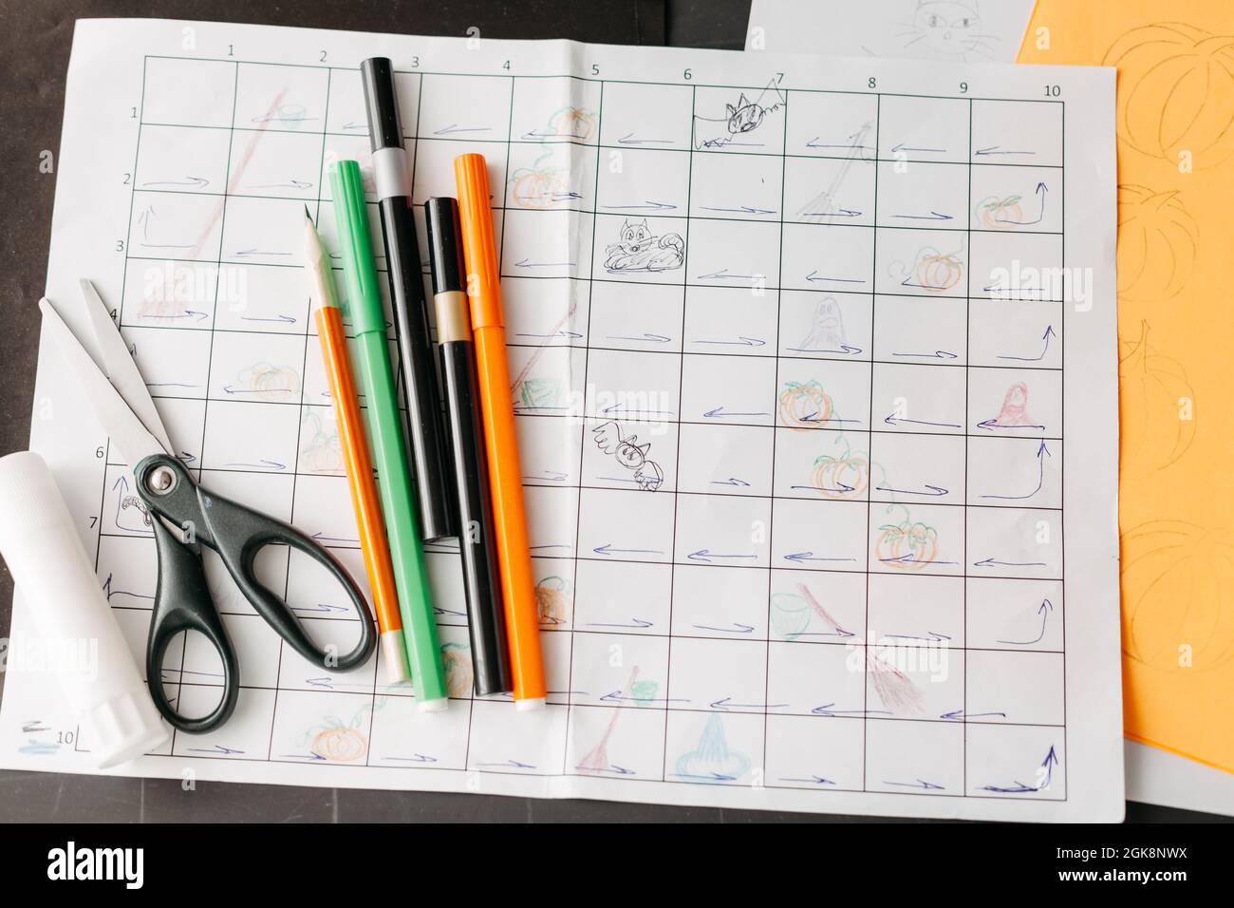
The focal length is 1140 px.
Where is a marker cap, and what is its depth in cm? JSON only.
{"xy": [479, 241], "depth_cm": 31.9}
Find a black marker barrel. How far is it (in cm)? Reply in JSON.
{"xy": [408, 302], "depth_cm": 31.8}
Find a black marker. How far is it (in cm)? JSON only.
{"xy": [465, 450], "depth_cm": 31.3}
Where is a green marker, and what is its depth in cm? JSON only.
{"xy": [389, 435], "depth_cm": 31.5}
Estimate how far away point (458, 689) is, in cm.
31.8
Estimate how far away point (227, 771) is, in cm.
31.5
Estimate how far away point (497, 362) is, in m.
0.318
